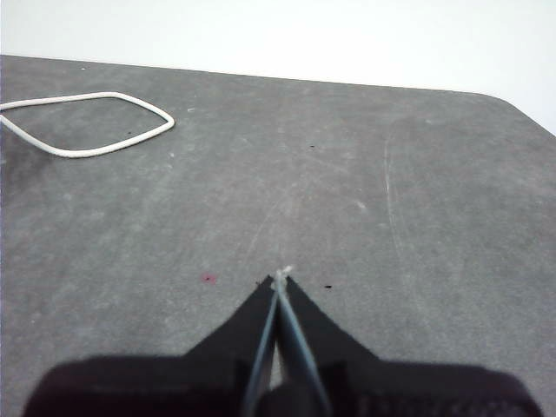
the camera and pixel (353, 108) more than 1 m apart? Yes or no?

no

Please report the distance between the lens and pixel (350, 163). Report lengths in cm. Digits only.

46.1

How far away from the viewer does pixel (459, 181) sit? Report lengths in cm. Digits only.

44.8

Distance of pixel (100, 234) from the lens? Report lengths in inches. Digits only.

12.4

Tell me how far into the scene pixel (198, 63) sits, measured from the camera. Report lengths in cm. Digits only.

69.8

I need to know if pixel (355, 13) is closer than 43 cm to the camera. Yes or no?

no

